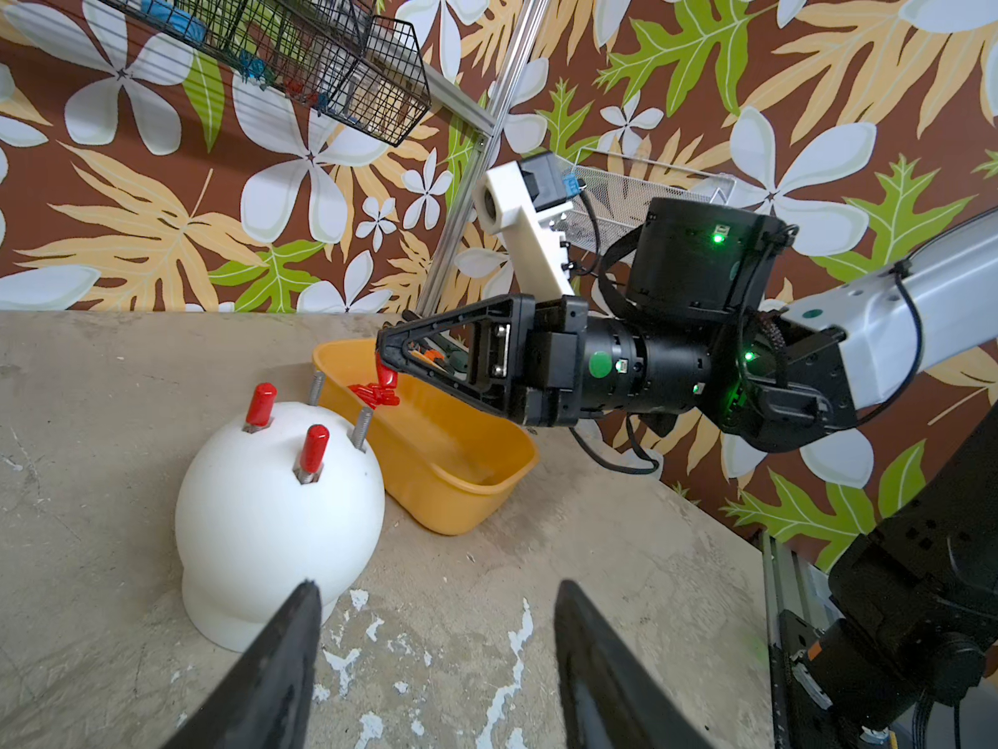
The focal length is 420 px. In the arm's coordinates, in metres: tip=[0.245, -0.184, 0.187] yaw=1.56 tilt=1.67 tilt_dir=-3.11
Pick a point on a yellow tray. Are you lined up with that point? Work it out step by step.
Yellow tray: at (456, 456)
Going straight down, the gripper lands: below the image
Gap right in the image ≈ 0.080 m
Gap up in the image ≈ 0.356 m
Image right, in the arm's axes = (cos(yaw), sin(yaw)) = (cos(1.56), sin(1.56)) = (0.011, 1.000)
Image up, in the arm's axes = (-sin(yaw), cos(yaw)) = (-1.000, 0.011)
Move = gap right × image right + gap up × image up = 0.080 × (0.011, 1.000) + 0.356 × (-1.000, 0.011) = (-0.355, 0.084) m
Target = tip + move = (0.245, -0.184) + (-0.355, 0.084) = (-0.110, -0.100) m
Distance to move = √((-0.355)² + 0.084²) = 0.365 m
Lined up (within 0.02 m)? 0.365 ≥ 0.02, so no
